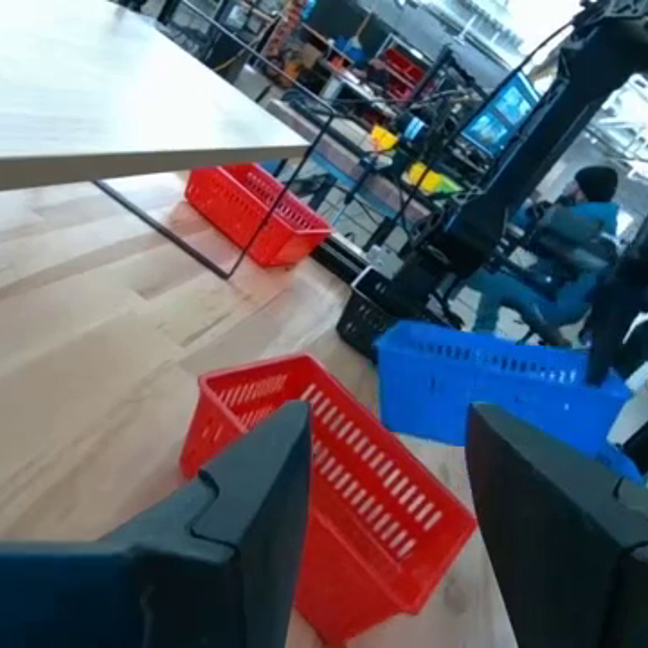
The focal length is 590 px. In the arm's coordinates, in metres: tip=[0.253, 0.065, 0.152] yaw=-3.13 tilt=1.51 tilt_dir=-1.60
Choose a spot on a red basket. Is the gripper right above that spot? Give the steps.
Red basket: at (326, 467)
Going straight down, the gripper lands: below the image
Offset right in the image: about 0.079 m
Offset up in the image: about 0.218 m
Image right, in the arm's axes = (cos(yaw), sin(yaw)) = (cos(-3.13), sin(-3.13)) = (-1.000, -0.012)
Image up, in the arm's axes = (-sin(yaw), cos(yaw)) = (0.012, -1.000)
Move = offset right * image right + offset up * image up = 0.079 * (-1.000, -0.012) + 0.218 * (0.012, -1.000) = (-0.076, -0.219) m
New position = tip + move = (0.253, 0.065) + (-0.076, -0.219) = (0.177, -0.154) m
Length of the move = sqrt((-0.076)^2 + (-0.219)^2) = 0.232 m
Lined up (within 0.02 m)? 0.232 >= 0.02, so no
